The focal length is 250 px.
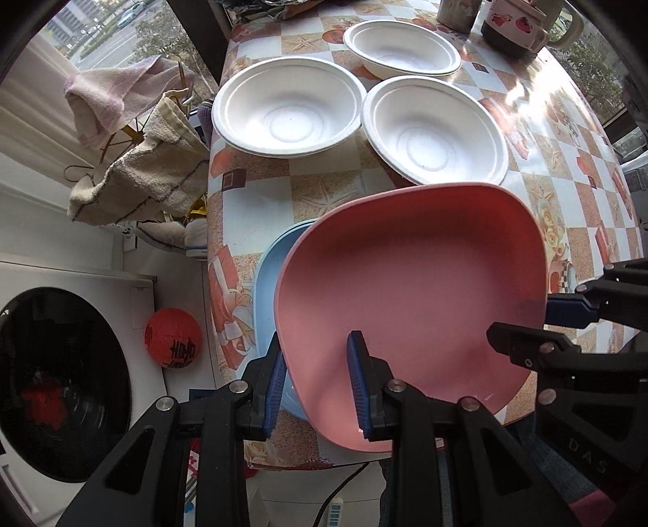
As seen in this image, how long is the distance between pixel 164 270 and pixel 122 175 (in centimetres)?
57.5

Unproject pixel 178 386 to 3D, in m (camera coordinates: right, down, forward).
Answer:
(-0.471, 0.373, 0.688)

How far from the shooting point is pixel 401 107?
0.577 ft

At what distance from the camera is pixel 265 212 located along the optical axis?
0.190m

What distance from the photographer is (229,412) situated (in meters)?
0.063

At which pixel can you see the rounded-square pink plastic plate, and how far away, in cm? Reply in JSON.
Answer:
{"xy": [409, 308], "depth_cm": 12.1}

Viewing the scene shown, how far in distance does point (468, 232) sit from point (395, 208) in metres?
0.047

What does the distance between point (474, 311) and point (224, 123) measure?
21.0cm

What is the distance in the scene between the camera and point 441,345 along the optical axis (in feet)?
0.403

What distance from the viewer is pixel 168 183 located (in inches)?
12.08

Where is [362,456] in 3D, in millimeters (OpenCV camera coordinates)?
(37, 150, 166)

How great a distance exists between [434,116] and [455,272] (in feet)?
0.546

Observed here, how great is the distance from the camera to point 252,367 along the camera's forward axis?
0.292ft

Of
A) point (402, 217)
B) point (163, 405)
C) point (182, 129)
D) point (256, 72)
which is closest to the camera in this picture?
point (163, 405)

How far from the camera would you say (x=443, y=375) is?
124 mm

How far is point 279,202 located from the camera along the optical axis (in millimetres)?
190

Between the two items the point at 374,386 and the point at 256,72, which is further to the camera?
the point at 256,72

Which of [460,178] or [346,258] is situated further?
[460,178]
